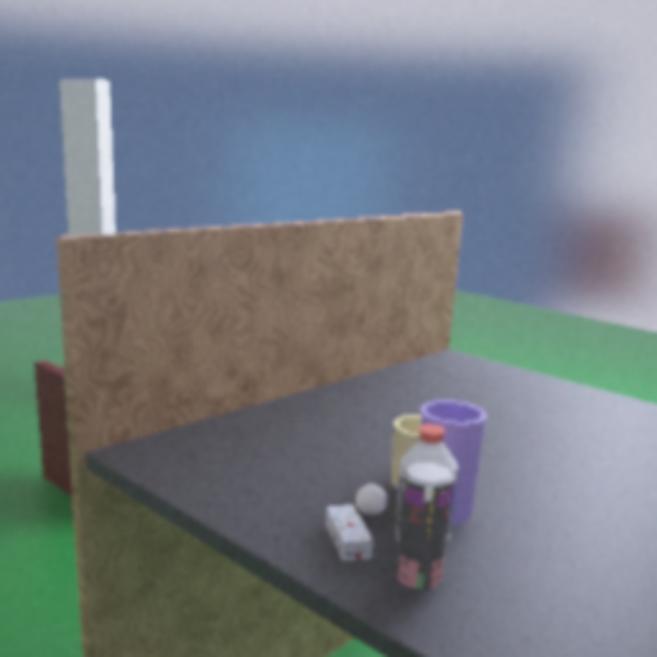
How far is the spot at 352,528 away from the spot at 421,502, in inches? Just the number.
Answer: 5
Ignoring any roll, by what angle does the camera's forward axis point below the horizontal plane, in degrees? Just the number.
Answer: 14
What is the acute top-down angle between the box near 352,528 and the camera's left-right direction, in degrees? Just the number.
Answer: 76
